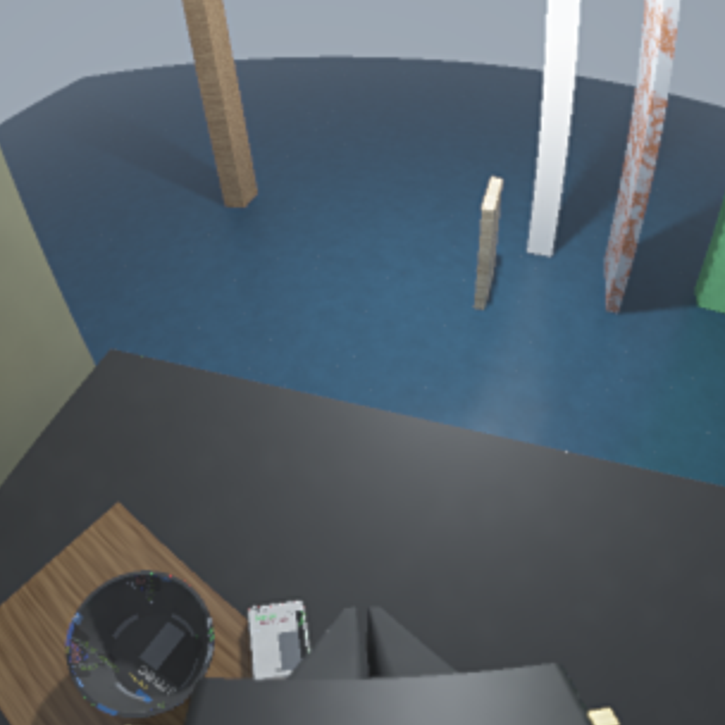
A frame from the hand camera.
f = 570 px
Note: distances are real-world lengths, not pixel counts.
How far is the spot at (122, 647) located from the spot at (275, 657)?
5.8 inches
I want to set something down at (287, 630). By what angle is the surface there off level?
0 deg
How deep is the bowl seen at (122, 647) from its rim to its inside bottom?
1.6 inches
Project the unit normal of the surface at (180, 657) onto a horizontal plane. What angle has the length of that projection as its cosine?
89 deg
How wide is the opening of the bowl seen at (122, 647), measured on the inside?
5.2 inches
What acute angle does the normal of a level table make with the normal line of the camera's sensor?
46 deg
